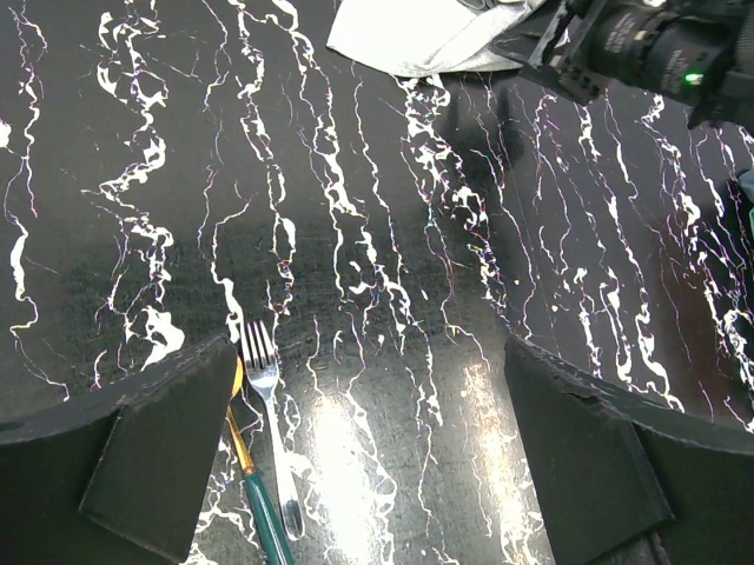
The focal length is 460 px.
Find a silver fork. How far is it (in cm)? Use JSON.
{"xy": [257, 350], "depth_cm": 35.6}
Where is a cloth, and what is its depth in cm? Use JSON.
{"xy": [404, 38], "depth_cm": 46.5}
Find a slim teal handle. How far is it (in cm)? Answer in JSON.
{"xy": [273, 540], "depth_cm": 32.9}
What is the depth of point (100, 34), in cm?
38.5
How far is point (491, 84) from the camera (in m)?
0.509
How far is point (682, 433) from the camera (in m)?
0.073
